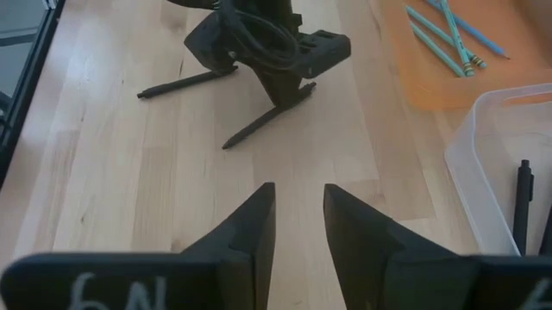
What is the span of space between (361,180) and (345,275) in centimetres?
23.6

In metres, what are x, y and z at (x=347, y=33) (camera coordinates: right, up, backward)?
(0.108, 0.180, -0.410)

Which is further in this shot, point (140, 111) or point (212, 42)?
point (140, 111)

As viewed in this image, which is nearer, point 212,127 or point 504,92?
point 504,92

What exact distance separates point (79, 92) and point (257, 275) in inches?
18.63

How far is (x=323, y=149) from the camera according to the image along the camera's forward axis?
1.108 feet

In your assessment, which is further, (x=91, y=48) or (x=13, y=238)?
(x=91, y=48)

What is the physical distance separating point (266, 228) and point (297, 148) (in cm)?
26.9

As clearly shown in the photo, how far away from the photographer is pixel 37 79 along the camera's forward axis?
449mm

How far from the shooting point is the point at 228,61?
0.268 metres

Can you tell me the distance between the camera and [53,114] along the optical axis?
0.408 m

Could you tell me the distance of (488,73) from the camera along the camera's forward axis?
0.352 m

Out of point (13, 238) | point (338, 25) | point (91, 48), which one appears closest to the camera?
point (13, 238)

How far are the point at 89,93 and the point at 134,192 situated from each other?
19.3 cm

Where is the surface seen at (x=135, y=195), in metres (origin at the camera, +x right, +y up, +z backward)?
(-0.168, -0.049, -0.338)

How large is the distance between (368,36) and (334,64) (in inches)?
7.06

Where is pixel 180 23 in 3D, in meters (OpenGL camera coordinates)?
(-0.154, 0.218, -0.459)

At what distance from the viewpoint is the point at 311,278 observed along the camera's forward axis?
0.280m

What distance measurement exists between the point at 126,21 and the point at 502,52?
1.877 feet

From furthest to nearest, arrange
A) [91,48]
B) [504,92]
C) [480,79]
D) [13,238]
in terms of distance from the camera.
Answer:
[91,48] → [13,238] → [480,79] → [504,92]

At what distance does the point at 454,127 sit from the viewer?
13.02 inches

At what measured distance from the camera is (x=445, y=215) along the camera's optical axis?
0.291m

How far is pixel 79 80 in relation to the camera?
1.415 ft
